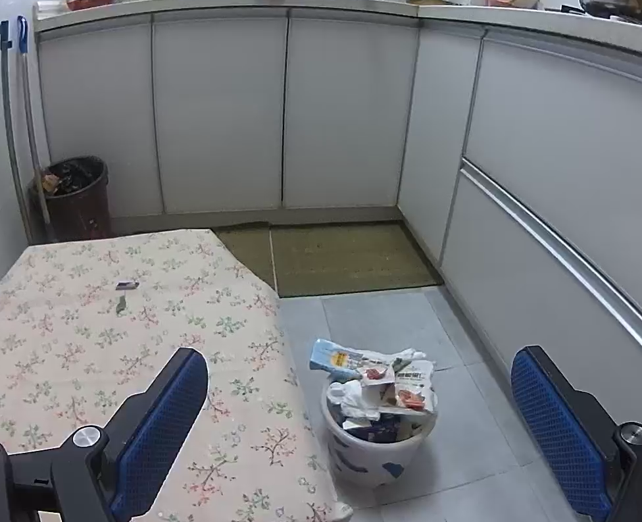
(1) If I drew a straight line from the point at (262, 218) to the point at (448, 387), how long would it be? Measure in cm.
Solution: 81.8 centimeters
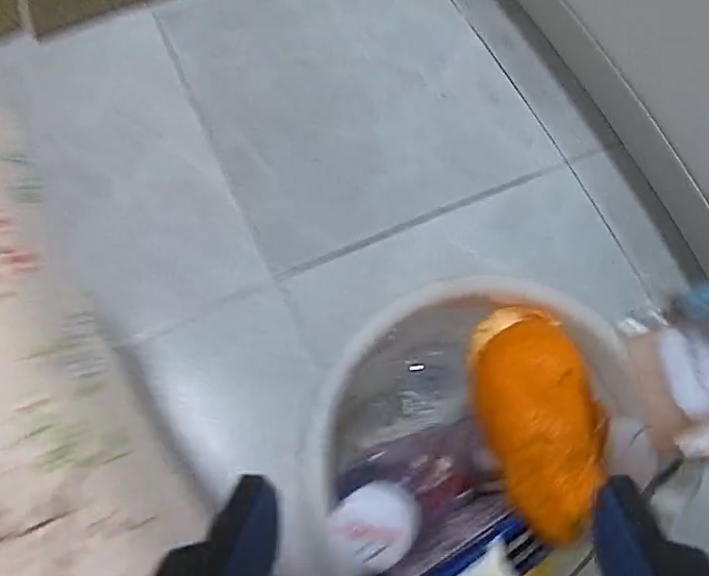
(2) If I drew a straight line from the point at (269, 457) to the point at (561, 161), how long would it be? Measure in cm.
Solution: 37.2 centimeters
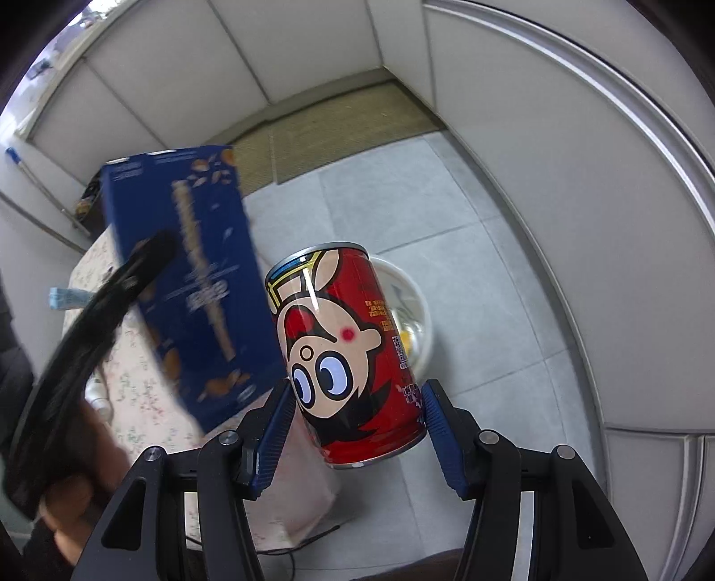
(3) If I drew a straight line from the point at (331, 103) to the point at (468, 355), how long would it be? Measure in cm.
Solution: 88.6 centimeters
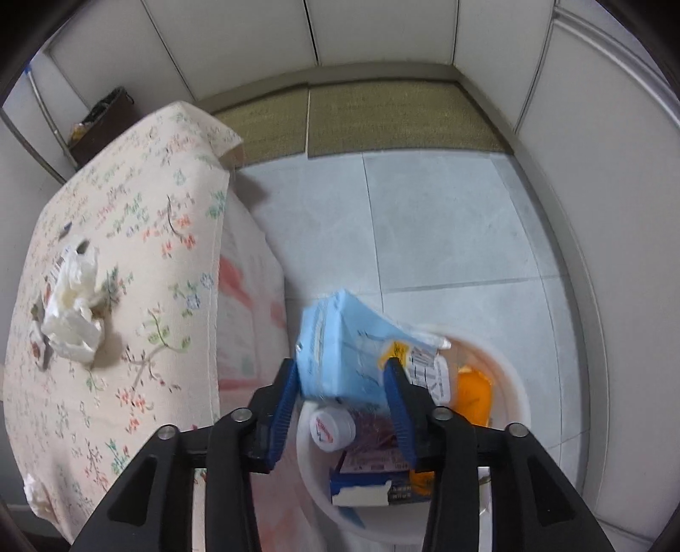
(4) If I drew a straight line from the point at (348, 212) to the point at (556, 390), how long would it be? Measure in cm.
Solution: 47.3 centimeters
